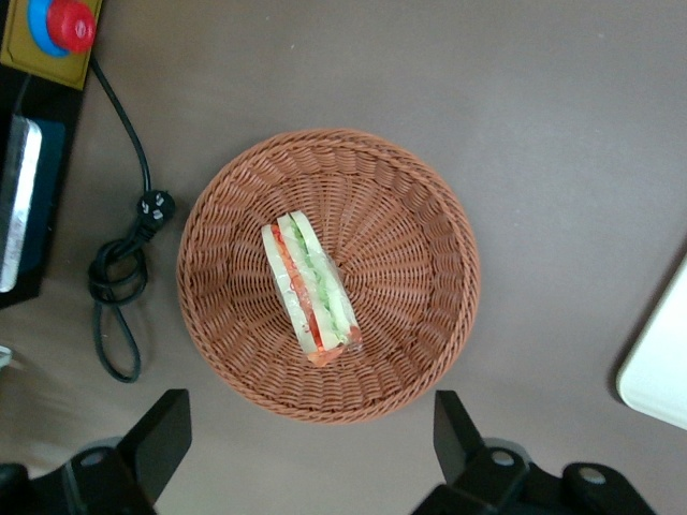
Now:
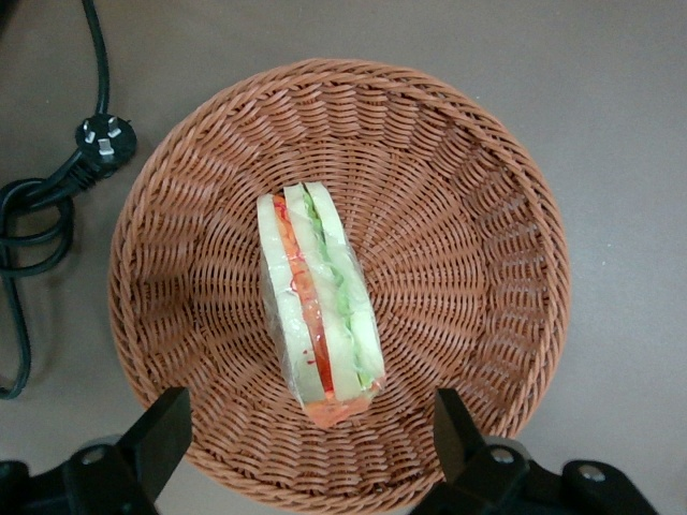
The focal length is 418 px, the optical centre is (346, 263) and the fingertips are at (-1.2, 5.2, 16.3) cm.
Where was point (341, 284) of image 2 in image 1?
[320, 281]
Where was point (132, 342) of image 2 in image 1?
[202, 335]
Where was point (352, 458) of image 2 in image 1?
[357, 386]
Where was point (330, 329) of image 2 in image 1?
[316, 310]
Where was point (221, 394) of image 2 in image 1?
[264, 358]
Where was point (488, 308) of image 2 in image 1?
[434, 272]
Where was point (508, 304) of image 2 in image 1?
[445, 268]
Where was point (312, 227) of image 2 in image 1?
[299, 245]
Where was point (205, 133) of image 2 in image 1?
[219, 196]
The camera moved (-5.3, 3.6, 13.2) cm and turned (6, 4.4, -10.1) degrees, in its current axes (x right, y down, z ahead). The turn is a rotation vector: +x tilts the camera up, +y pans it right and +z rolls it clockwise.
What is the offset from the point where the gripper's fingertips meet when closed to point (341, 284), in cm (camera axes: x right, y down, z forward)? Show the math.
In image 1: (320, 281)
Lens distortion: small
Without the rotation = (320, 281) rotated by (-6, -4.4, 10.1) degrees = (281, 318)
Shift in x = 281 - 341 = -60 px
Pixels from centre = 281 - 346 = -65 px
Depth = (focal length * move right - pixels from centre * move ahead) / shift = (418 * (-5.3) - (-65) * 13.2) / (-60) = (-2215.4 - (-858)) / (-60) = -1357.4 / (-60) = 22.6 cm
Right of the camera = (x - centre x) * depth / focal length = (341 - 346) * 22.6 / 418 = -0.3 cm
Down from the camera = (y - centre y) * depth / focal length = (284 - 263) * 22.6 / 418 = 1.1 cm
From the fingertips = (right, down, depth) - fingertips = (-0.3, 1.1, 22.6) - (-1.2, 5.2, 16.3) = (0.9, -4.1, 6.3) cm
If I closed now, would that point be between the fingertips? no
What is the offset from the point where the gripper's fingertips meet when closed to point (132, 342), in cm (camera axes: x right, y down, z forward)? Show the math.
In image 1: (202, 335)
Lens distortion: small
Without the rotation = (202, 335) rotated by (-6, -4.4, 10.1) degrees = (147, 353)
Shift in x = 147 - 132 = 15 px
Pixels from centre = 147 - 346 = -199 px
Depth = (focal length * move right - pixels from centre * move ahead) / shift = (418 * (-5.3) - (-199) * 13.2) / 15 = (-2215.4 - (-2626.8)) / 15 = 411.4 / 15 = 27.4 cm
Right of the camera = (x - centre x) * depth / focal length = (132 - 346) * 27.4 / 418 = -14.0 cm
Down from the camera = (y - centre y) * depth / focal length = (342 - 263) * 27.4 / 418 = 5.2 cm
From the fingertips = (right, down, depth) - fingertips = (-14.0, 5.2, 27.4) - (-1.2, 5.2, 16.3) = (-12.8, 0.0, 11.1) cm
If I closed now, would that point be between the fingertips? no
